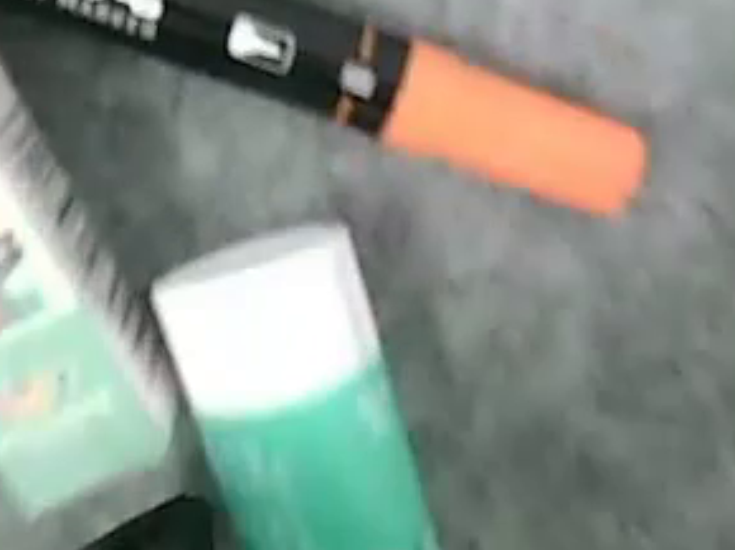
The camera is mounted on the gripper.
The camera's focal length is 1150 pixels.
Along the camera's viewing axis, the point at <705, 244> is 0.128 m out.
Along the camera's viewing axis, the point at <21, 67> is 0.115 m out.
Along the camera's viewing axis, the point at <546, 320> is 0.129 m out.
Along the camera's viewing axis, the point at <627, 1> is 0.119 m out.
